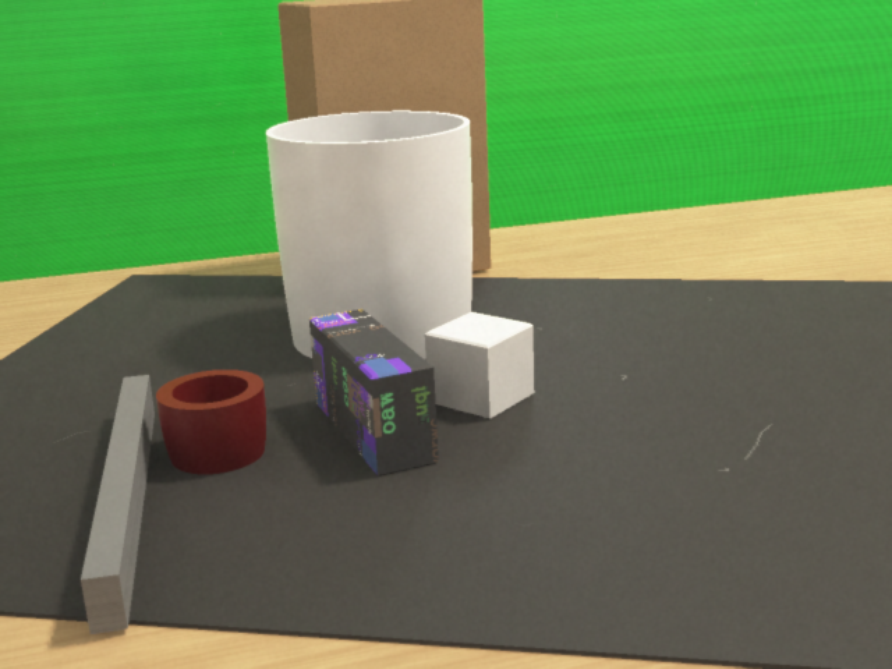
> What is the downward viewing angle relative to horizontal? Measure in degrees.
Approximately 19 degrees.
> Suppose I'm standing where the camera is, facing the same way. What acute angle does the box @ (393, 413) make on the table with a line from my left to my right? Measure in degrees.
Approximately 67 degrees.
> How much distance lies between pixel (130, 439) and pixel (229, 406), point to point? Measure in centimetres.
Approximately 3 cm.
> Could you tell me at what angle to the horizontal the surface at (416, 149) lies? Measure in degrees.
Approximately 90 degrees.
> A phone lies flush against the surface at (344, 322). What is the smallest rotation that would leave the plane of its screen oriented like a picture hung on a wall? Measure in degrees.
Approximately 90 degrees.
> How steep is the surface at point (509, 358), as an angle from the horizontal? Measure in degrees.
Approximately 90 degrees.
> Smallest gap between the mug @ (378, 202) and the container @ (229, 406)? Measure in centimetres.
Approximately 7 cm.
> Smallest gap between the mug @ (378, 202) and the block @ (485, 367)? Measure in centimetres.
Approximately 3 cm.
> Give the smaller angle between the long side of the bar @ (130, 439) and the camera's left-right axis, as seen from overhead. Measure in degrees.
Approximately 79 degrees.
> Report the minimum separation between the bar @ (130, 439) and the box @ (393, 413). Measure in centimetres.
Approximately 6 cm.
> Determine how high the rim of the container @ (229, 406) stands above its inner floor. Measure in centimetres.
Approximately 2 cm.
